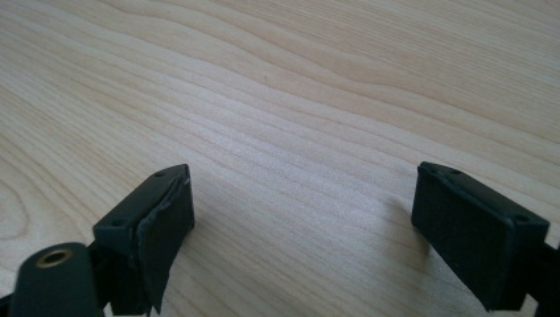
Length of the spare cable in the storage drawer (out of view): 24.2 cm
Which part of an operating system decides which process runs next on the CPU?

The scheduler

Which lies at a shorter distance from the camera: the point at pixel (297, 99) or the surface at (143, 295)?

the surface at (143, 295)

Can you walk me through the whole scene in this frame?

A pale wood-grain surface fills the view, with nothing resting on it. Two dark gripper fingers come in from the lower left and lower right, with an open gap between them.

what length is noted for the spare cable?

24.2 cm

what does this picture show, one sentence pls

It shows a dark two-fingered gripper held open over a bare, light wood-grain surface.

